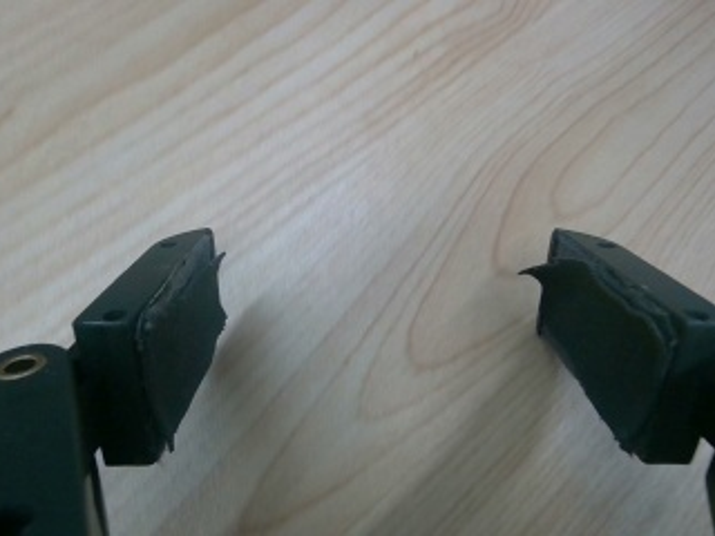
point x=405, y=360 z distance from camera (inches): 4.1
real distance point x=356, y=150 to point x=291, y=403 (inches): 2.6
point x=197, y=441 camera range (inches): 3.9
